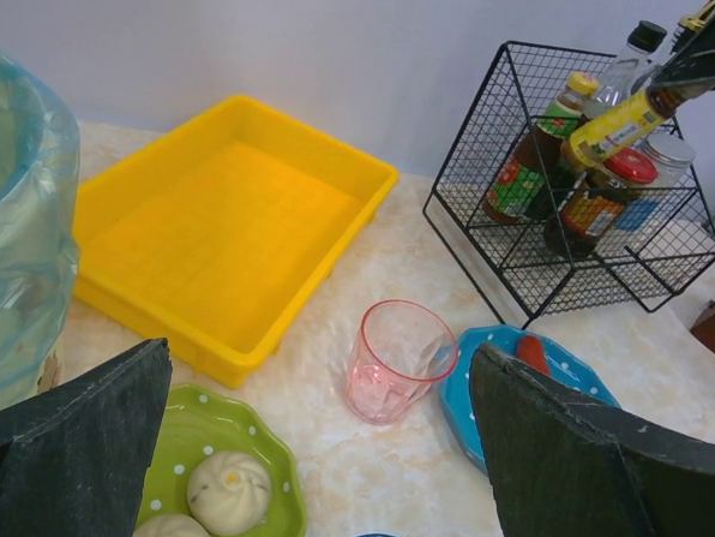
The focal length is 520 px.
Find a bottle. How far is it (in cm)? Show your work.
Location: (520, 180)
Edge pixels: (492, 219), (589, 77)
Apparent span = √((589 - 492)² + (219 - 77)²) = 172 px
True span ≈ 19.1 cm
Distance from the camera = focal length · true span / apparent span = 520 · 19.1 / 172 = 57.7 cm
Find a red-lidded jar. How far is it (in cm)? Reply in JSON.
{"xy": [604, 195], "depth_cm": 58.9}
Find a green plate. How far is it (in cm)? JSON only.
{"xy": [211, 423], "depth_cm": 41.6}
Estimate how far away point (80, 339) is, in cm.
45.3
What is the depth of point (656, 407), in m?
0.568
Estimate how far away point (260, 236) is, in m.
0.600
